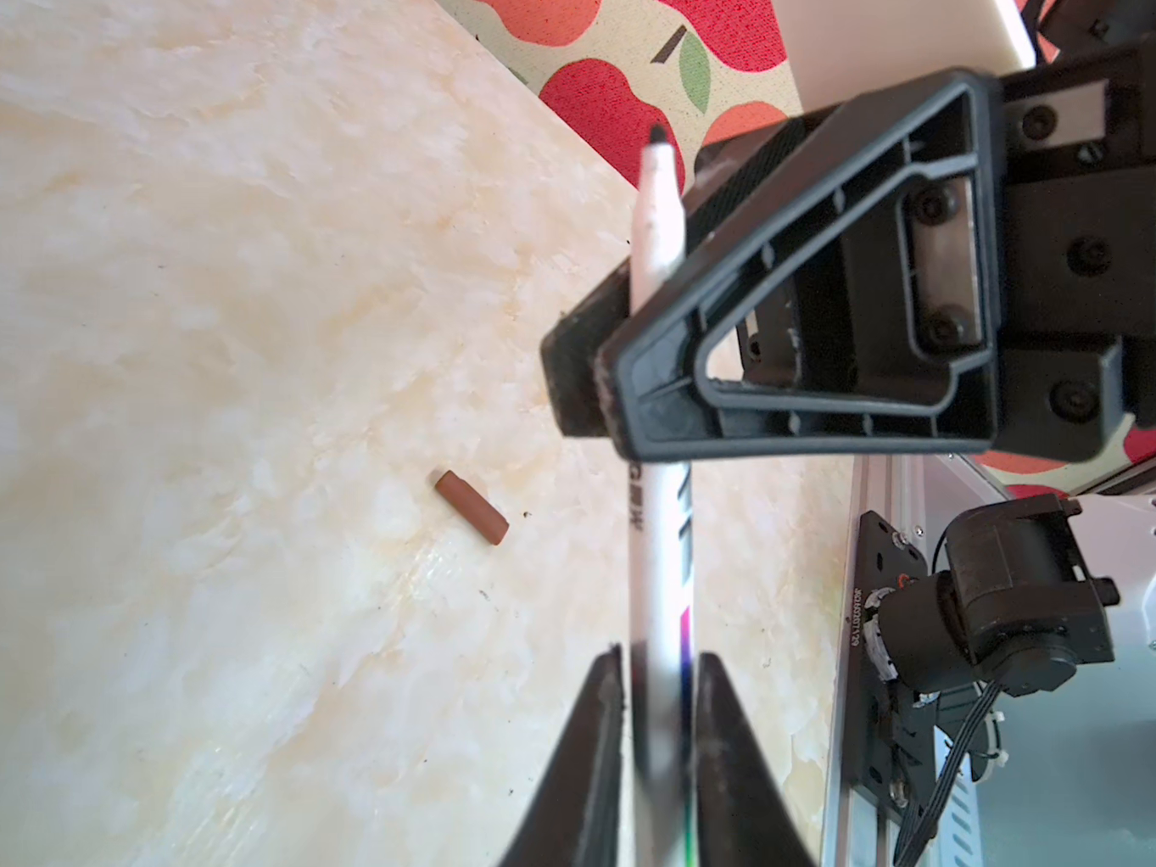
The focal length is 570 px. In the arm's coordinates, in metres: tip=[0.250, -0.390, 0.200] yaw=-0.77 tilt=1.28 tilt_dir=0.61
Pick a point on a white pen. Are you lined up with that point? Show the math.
White pen: pixel (659, 562)
Spot straight below the gripper: (386, 826)
Offset right in the picture ~ -0.010 m (as if seen from straight overhead; perspective puts the point's pixel right of the landing spot)
Offset up in the picture ~ 0.009 m
Picture right, in the arm's axes = (cos(yaw), sin(yaw)) = (cos(-0.77), sin(-0.77)) = (0.718, -0.696)
Picture up, in the arm's axes = (-sin(yaw), cos(yaw)) = (0.696, 0.718)
Move = offset right * picture right + offset up * picture up = -0.010 * (0.718, -0.696) + 0.009 * (0.696, 0.718) = (-0.001, 0.013) m
Target = tip + move = (0.250, -0.390) + (-0.001, 0.013) = (0.249, -0.377) m
Distance to move = sqrt((-0.001)**2 + 0.013**2) = 0.013 m
Lined up (within 0.02 m)? 0.013 < 0.02, so yes
